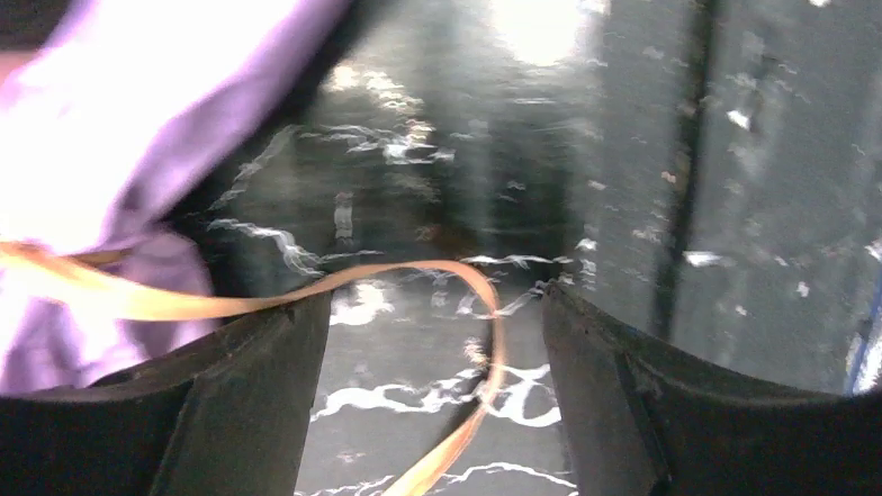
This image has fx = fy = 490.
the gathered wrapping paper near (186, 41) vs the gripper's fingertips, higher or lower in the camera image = Higher
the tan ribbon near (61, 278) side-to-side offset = 7.4 centimeters left
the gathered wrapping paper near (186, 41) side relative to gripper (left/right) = Left
